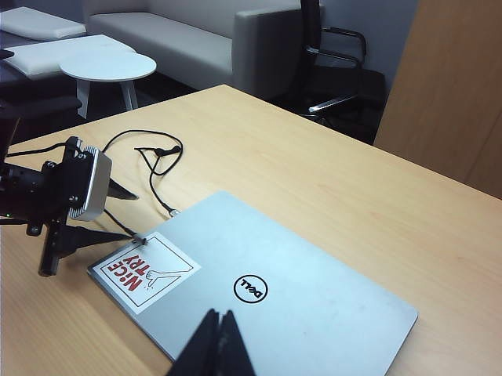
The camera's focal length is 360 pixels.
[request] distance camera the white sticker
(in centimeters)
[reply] about 42.2 centimeters
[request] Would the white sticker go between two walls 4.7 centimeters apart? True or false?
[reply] false
